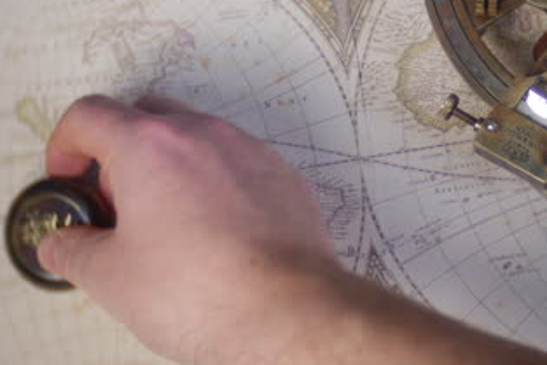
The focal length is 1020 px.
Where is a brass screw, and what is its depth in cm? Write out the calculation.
Position in the image: (462, 114)
Endpoints: (443, 105), (493, 130)
Size in the image = √((493 - 443)² + (130 - 105)²) = 56 px
Physical size ≈ 2.3 cm
Distance from the camera = focal length · physical size / size in the image = 1020 · 2.3 / 56 = 41.9 cm
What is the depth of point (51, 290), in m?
0.443
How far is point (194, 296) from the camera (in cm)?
37.7
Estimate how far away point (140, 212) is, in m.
0.378
